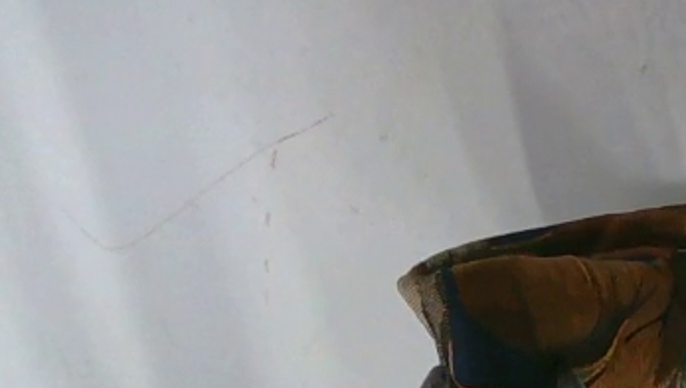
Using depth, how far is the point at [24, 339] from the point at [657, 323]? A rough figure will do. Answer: About 337 millimetres.
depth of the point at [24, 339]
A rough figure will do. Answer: About 419 millimetres.
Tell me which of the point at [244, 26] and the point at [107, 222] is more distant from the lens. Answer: The point at [107, 222].
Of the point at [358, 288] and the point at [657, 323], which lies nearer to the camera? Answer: The point at [657, 323].
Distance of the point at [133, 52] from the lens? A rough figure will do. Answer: About 306 millimetres.
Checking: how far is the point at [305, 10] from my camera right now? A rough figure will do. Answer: About 241 millimetres.
